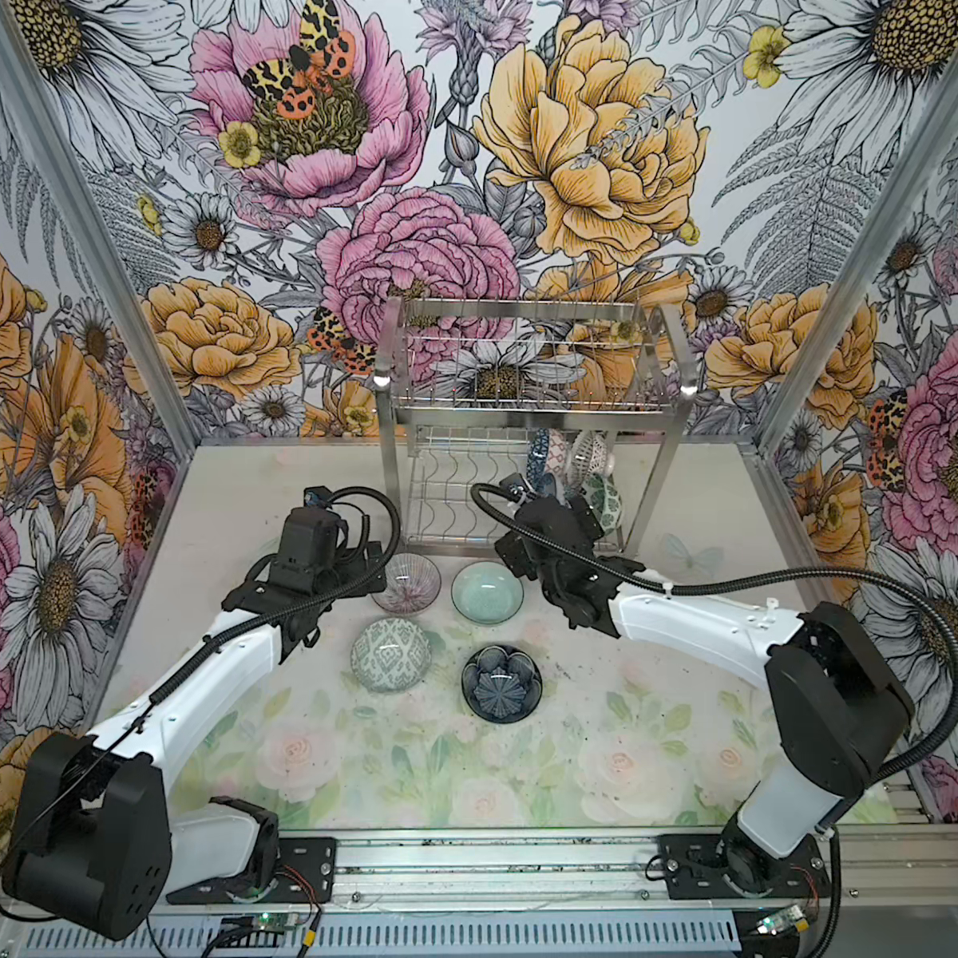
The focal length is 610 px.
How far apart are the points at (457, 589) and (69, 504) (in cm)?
58.6
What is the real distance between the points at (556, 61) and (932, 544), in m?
0.836
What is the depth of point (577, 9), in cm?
74.0
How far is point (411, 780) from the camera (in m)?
0.823
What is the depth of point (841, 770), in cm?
46.9
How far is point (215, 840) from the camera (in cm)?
57.7
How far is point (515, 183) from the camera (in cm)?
88.9
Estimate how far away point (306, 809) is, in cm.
80.0
